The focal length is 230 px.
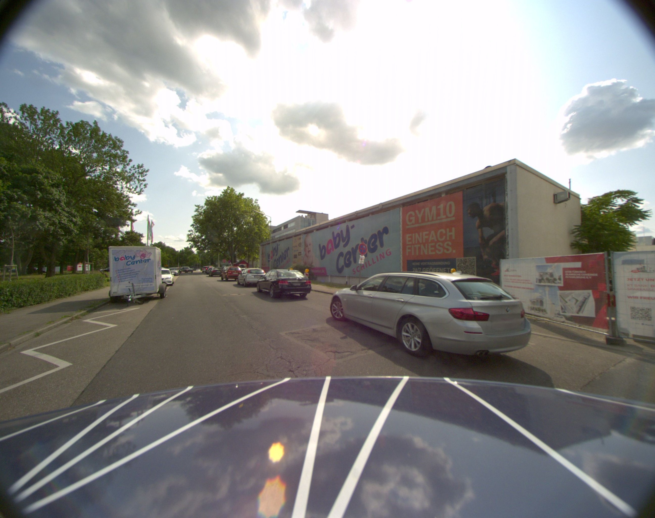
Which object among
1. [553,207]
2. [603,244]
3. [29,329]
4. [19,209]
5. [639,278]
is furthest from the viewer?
[19,209]

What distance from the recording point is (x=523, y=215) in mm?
12378

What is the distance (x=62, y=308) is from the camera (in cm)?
934

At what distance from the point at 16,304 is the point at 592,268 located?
17645mm

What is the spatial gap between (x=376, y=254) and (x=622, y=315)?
16737 mm

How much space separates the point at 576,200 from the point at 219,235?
5982 centimetres

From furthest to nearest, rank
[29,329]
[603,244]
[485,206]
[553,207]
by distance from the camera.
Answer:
1. [603,244]
2. [553,207]
3. [485,206]
4. [29,329]

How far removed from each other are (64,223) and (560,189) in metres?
39.3

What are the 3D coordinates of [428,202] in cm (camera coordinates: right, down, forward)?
(732, -429, 1689)

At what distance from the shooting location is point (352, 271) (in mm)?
24477

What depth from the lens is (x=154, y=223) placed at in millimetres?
52697

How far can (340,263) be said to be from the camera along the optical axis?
26373mm

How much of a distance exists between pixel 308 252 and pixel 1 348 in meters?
29.1

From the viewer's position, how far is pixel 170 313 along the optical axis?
331 inches

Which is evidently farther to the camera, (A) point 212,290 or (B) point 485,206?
(A) point 212,290

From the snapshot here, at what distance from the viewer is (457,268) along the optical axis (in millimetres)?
15040

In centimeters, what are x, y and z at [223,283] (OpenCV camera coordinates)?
(-1018, 208, 2214)

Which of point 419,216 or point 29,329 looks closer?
point 29,329

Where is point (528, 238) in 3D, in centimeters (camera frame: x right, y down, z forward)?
(1092, -127, 1259)

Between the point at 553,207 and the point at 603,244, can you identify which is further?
the point at 603,244

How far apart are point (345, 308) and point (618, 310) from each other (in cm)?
590

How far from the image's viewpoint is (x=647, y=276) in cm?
463

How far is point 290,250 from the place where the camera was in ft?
129
